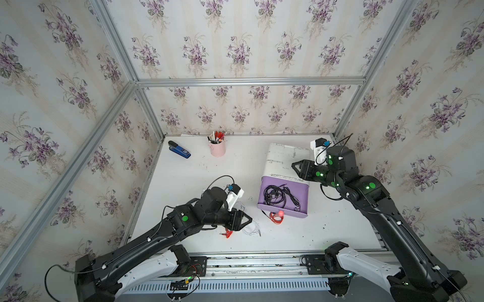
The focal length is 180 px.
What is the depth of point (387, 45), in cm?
82.1
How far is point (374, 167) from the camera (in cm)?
94.1
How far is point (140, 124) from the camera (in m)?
1.035
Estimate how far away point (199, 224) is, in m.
0.519
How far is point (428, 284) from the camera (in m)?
0.370
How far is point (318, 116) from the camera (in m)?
1.175
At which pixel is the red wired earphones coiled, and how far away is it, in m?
(277, 218), 0.880 m
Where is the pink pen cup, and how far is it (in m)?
(217, 150), 1.123 m
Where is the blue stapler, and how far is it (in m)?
(174, 147), 1.118 m
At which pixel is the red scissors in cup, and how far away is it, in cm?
(219, 135), 106.2 cm
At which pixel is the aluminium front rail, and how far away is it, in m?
(221, 265), 0.763 m
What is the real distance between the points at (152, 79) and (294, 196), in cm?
91.2
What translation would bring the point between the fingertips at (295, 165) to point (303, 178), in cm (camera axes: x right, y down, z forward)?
-0.6, 3.3, -10.4
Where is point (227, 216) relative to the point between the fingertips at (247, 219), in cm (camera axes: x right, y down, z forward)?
-6.6, -3.9, -8.1
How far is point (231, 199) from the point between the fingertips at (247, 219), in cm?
11.2
